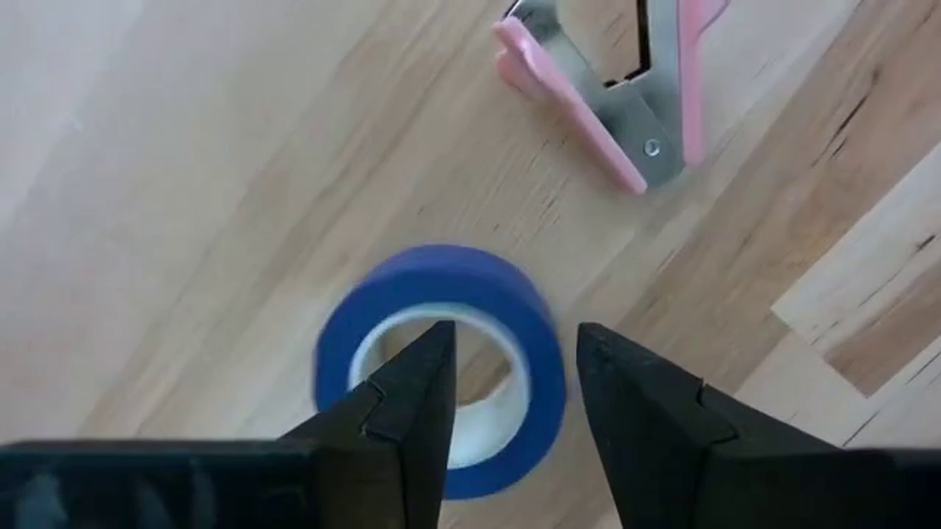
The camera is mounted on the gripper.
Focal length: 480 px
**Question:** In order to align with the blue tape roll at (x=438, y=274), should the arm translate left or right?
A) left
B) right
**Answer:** A

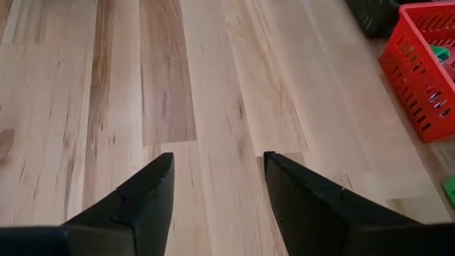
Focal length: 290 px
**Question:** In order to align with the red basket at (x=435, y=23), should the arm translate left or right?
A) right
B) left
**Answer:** A

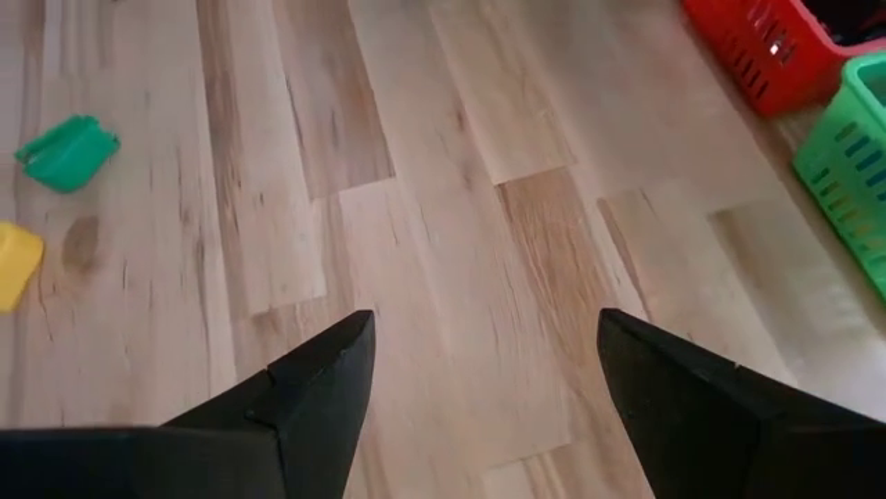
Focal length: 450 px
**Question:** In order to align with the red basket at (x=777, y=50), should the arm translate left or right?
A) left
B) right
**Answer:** B

